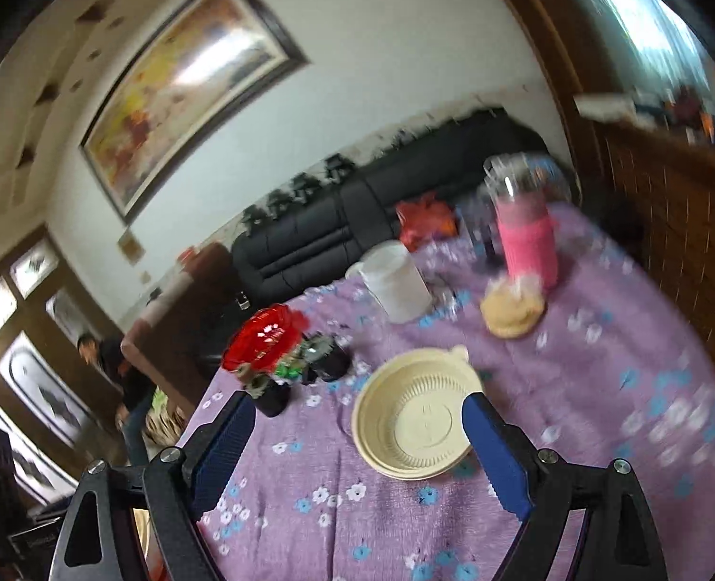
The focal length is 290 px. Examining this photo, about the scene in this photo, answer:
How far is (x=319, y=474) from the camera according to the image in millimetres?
310

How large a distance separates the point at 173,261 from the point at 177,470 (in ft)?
8.033

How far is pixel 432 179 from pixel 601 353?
119.8cm

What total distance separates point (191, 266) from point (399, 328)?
5.203ft

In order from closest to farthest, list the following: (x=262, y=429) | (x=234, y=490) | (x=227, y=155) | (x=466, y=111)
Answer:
(x=234, y=490) → (x=262, y=429) → (x=466, y=111) → (x=227, y=155)

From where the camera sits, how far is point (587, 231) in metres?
0.376

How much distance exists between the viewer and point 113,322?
2.498 metres

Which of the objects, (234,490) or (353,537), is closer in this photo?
(353,537)

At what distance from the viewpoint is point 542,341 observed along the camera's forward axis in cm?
29.9

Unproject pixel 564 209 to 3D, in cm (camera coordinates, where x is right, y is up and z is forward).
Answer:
(41.2, 17.2, 46.3)

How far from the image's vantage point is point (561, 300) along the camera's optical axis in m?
0.321

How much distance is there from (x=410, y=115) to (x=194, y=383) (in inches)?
72.13

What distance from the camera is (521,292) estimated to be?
0.342m

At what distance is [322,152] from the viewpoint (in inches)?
58.88

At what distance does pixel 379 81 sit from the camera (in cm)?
123.8

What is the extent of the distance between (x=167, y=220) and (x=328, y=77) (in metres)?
1.500

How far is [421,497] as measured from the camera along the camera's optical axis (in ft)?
0.764

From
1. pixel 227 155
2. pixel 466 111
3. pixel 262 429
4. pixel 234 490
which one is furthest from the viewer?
pixel 227 155

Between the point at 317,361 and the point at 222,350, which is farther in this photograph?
the point at 222,350

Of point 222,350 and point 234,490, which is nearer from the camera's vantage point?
point 234,490

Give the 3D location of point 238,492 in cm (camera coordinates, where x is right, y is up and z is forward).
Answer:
(-18.0, -29.6, 33.2)

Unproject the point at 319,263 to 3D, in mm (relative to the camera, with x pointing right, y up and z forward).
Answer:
(-199, 141, 1504)

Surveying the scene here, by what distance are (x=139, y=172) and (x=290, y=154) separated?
48.19 inches
